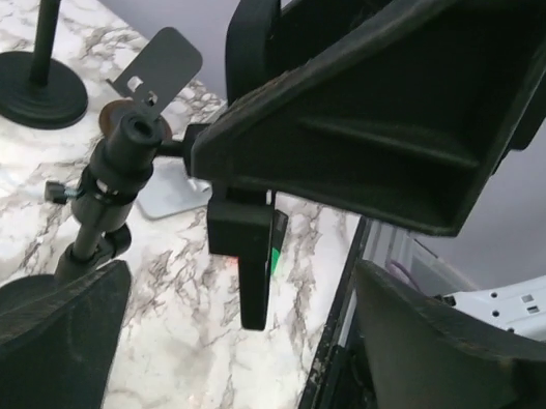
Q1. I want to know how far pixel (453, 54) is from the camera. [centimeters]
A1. 10.1cm

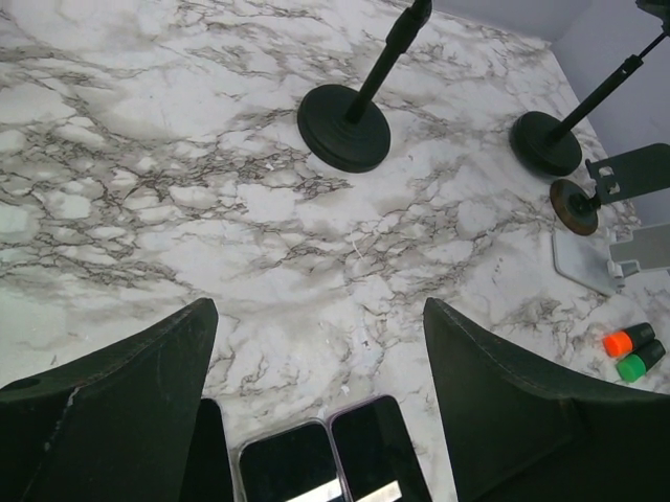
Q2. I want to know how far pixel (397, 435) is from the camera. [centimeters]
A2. 34.8cm

